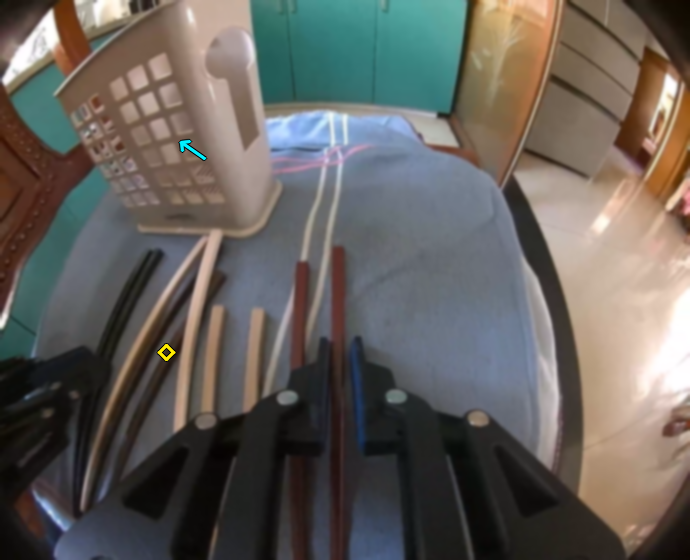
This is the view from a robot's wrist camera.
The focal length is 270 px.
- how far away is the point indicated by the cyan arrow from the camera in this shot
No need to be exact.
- It's 11 cm away.
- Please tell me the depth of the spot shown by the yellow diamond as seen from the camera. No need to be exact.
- Somewhere near 12 cm.
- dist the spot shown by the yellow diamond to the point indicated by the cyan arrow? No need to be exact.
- Estimated: 12 cm.
